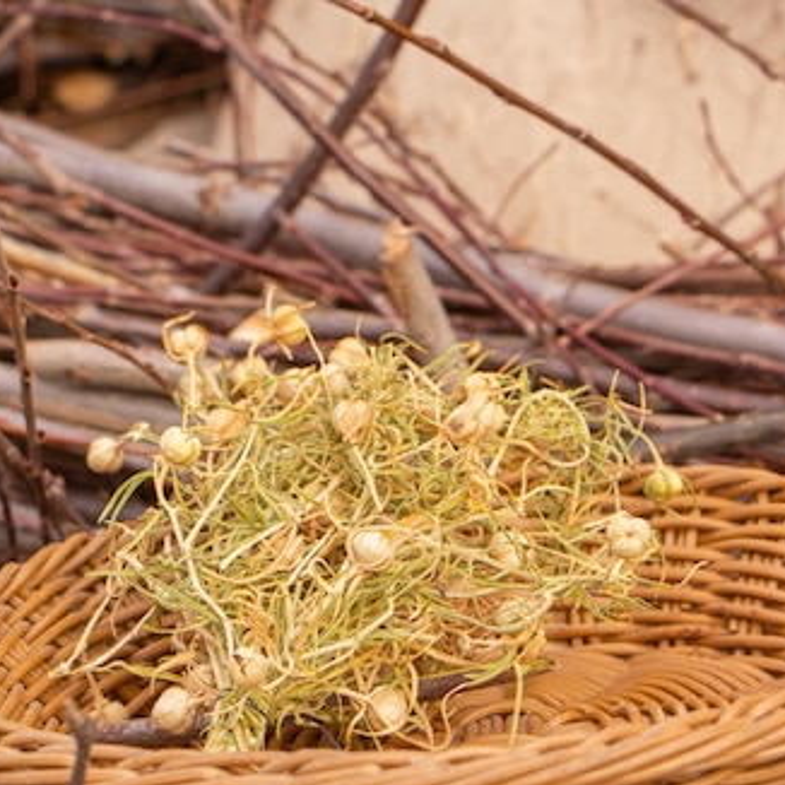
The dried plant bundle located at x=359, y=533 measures 15.6 cm across.
